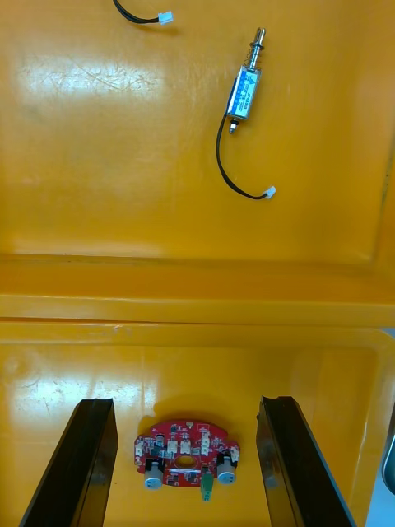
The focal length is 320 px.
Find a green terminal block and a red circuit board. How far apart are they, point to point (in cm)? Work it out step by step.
Green terminal block: pixel (206, 486), depth ≈ 28.6 cm
Red circuit board: pixel (201, 447), depth ≈ 27.4 cm
Difference across the image ≈ 4.2 cm
Depth difference = 28.6 − 27.4 = 1.2 cm
Straight-line distance = √(difference across the image² + depth difference²) = √(4.2² + 1.2²) = 4.4 cm
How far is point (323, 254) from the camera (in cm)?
24.3
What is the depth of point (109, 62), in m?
0.208
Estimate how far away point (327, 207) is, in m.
0.234
